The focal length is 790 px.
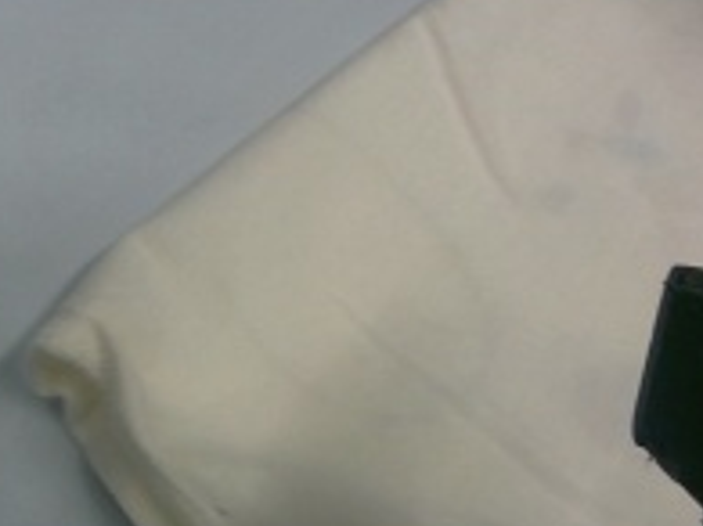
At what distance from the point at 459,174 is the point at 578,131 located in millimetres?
39

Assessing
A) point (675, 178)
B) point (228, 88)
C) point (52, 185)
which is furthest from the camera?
point (675, 178)

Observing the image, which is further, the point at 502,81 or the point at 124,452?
the point at 502,81

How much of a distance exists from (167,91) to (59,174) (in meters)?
0.035

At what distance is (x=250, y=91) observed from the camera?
0.615 ft

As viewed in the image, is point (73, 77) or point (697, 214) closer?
point (73, 77)

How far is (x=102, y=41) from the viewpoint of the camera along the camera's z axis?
0.602 feet

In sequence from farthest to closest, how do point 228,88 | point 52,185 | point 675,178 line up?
point 675,178 > point 228,88 > point 52,185

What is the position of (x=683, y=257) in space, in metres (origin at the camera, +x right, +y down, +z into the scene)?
(0.074, -0.001, 0.197)

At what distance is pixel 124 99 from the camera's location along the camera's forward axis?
176 millimetres

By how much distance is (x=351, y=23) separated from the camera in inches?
8.28

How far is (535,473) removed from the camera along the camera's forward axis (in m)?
0.156

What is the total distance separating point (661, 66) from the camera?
23.4cm

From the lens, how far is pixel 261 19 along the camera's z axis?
20.2 centimetres

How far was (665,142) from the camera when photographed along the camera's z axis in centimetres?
21.7

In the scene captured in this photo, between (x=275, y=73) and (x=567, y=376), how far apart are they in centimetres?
9.6

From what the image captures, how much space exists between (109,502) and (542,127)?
13.9 cm

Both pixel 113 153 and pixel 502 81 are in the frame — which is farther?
pixel 502 81

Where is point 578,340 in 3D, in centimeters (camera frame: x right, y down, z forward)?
(4.6, 1.6, 17.5)

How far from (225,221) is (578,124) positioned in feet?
0.323

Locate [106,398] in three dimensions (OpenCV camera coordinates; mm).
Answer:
(-45, 25, 138)

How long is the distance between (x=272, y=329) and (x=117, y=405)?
34mm

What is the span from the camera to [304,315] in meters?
0.159
